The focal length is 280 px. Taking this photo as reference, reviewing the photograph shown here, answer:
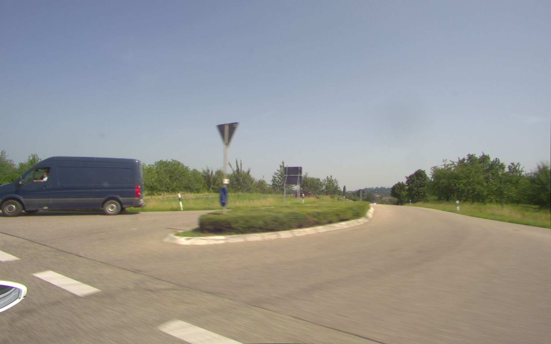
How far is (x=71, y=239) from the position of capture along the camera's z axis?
6898 mm

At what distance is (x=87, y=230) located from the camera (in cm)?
810

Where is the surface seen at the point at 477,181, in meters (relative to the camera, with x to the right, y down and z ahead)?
(32.89, 0.59, 45.97)

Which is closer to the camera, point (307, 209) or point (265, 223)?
point (265, 223)

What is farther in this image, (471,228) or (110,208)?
(110,208)

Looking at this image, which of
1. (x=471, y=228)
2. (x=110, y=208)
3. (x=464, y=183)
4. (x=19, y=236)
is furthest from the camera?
(x=464, y=183)

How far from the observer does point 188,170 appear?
244 feet

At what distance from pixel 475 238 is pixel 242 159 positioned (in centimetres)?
2883

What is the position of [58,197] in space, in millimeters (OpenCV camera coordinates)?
(-9506, 831, 12344)

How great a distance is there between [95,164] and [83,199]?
1.62 m

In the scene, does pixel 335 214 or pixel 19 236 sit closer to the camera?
pixel 19 236

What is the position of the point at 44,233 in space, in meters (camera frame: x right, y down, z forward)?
(-6.15, 1.44, 7.49)

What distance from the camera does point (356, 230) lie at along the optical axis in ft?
31.1

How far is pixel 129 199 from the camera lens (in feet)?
43.7

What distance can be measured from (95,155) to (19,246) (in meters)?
7.81

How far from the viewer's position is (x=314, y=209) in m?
9.90

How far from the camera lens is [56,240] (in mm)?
6824

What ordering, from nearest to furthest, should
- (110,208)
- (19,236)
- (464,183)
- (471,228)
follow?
(19,236) → (471,228) → (110,208) → (464,183)

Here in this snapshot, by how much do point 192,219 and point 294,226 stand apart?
15.4 feet

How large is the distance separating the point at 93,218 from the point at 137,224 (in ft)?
8.93

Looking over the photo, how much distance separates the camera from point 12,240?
668cm

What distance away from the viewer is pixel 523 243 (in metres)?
7.66

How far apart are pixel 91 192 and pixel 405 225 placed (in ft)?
44.8
